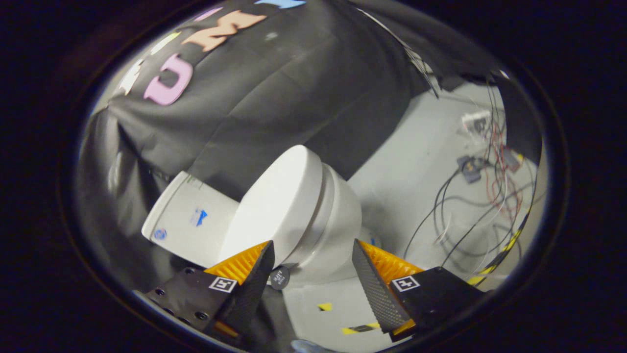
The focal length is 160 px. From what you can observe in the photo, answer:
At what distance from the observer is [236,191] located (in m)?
0.788

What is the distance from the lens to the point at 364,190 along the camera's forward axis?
74.4 centimetres

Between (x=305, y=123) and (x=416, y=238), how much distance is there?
660mm

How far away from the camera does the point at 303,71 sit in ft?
1.638

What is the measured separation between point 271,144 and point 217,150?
26.6 cm

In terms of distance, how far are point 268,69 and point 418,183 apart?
785mm

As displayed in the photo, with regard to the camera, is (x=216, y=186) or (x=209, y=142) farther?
(x=216, y=186)

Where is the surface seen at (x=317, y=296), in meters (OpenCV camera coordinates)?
(-0.003, 0.556, 0.522)

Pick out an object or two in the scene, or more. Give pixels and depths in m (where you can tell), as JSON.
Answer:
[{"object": "toilet", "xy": [314, 230]}, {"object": "floor", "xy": [407, 176], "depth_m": 0.593}]

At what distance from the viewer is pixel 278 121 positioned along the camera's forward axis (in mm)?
618

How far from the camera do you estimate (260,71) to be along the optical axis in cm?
46.1

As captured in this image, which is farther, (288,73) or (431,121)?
(431,121)

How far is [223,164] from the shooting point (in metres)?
0.680

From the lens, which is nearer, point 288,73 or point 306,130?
point 288,73

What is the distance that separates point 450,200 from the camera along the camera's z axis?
386mm

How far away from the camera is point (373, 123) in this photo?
0.716 meters

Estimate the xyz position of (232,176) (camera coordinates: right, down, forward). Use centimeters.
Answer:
(-43.0, -3.9, 72.9)
